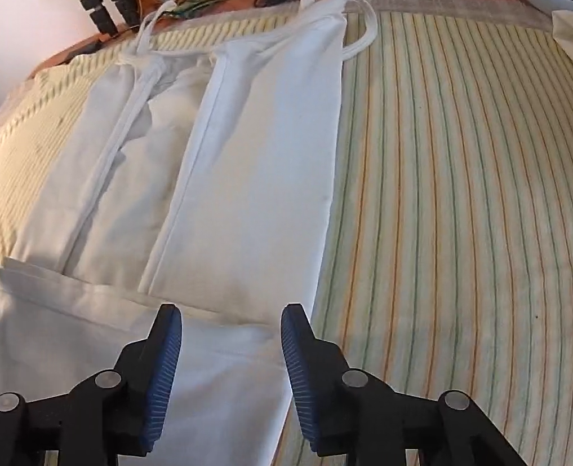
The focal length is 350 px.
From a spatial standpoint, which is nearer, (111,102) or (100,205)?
(100,205)

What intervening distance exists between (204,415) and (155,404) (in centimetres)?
7.4

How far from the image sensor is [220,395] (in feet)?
0.456

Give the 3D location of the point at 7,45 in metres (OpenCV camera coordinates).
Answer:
(-0.530, -0.374, 0.437)

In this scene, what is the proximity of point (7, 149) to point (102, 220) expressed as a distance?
0.843 ft

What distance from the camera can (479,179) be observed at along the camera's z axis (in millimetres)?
168

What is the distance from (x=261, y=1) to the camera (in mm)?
304

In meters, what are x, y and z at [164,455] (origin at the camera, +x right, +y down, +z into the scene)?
(-0.050, 0.100, 0.124)

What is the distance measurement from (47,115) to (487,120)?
16.75 inches

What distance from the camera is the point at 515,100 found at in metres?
0.184

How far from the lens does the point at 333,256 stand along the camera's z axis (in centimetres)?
16.9

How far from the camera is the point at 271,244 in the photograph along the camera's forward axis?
174 millimetres

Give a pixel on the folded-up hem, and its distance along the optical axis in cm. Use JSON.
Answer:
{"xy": [216, 357], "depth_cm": 14.5}

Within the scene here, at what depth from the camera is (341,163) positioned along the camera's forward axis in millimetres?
192

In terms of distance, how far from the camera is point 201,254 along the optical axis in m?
0.181

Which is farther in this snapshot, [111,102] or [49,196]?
[111,102]

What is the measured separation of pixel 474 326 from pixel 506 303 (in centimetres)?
2.0

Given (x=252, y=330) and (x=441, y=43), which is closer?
(x=252, y=330)
